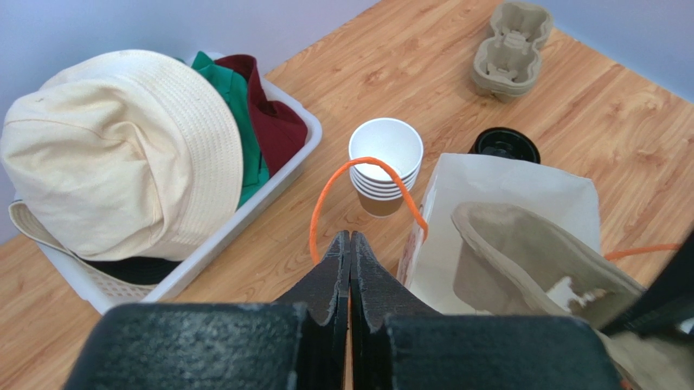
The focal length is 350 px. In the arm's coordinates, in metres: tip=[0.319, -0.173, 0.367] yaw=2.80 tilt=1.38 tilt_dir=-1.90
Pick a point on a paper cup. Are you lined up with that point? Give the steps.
Paper cup: at (391, 140)
Where the gripper would land if lowered straight down: (365, 343)
Gap right in the picture ≈ 0.035 m
Gap up in the picture ≈ 0.215 m
Picture right, in the arm's axes = (cos(yaw), sin(yaw)) = (cos(2.80), sin(2.80)) = (-0.942, 0.335)
Picture up, in the arm's axes = (-sin(yaw), cos(yaw)) = (-0.335, -0.942)
Move = gap right × picture right + gap up × picture up = 0.035 × (-0.942, 0.335) + 0.215 × (-0.335, -0.942) = (-0.105, -0.191) m
Target = tip + move = (0.319, -0.173) + (-0.105, -0.191) = (0.214, -0.364) m
Length of the move = √((-0.105)² + (-0.191)²) = 0.218 m
Lined up (within 0.02 m)? 0.218 ≥ 0.02, so no
